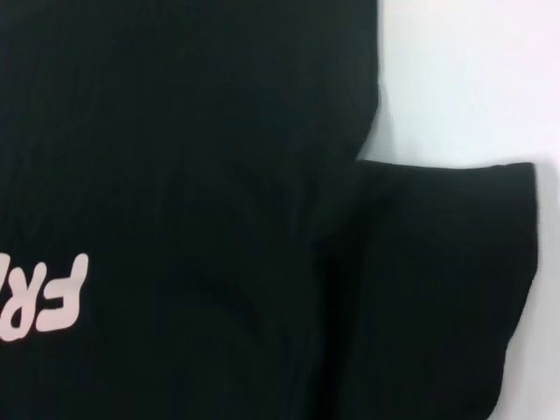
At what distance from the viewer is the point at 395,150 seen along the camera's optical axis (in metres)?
0.253

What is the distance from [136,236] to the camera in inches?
12.32

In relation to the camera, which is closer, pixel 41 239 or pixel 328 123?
pixel 328 123

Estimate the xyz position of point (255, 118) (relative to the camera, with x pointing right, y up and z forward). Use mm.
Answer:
(-17, 53, 301)

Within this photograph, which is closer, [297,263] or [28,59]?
[297,263]

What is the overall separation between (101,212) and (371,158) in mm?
178

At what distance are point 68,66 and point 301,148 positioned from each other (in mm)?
231

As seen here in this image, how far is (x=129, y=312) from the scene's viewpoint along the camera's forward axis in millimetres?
295

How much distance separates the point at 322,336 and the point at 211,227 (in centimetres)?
9.2

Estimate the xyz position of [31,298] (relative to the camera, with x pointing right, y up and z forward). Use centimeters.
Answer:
(-16.0, -5.5, 33.7)

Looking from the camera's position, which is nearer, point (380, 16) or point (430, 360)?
point (430, 360)

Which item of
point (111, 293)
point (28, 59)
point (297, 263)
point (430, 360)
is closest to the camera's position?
point (430, 360)

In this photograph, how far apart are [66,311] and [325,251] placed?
6.65 inches

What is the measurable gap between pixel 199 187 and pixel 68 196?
10.9 centimetres

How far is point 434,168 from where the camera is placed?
0.239m

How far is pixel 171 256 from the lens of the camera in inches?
11.61

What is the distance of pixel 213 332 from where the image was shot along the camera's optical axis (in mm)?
264

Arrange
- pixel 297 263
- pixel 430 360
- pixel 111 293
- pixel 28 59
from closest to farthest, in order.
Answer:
pixel 430 360
pixel 297 263
pixel 111 293
pixel 28 59

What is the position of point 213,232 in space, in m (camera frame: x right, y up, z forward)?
(-0.039, -0.012, 0.287)

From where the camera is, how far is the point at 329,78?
28.5 centimetres

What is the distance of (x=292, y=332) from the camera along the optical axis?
0.789ft

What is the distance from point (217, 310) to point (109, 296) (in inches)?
3.04

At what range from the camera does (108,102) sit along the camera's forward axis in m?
0.370
